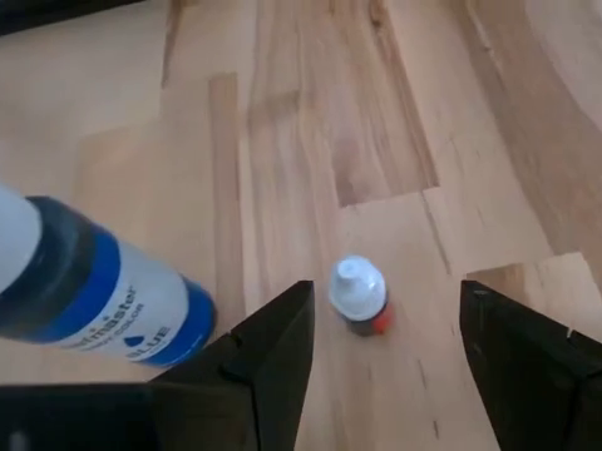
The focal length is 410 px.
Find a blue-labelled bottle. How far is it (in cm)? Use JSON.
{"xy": [64, 295], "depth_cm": 9.5}
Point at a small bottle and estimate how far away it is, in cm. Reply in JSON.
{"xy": [358, 297], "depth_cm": 11.9}
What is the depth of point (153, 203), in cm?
19.1
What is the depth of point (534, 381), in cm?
7.0
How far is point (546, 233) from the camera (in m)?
0.16
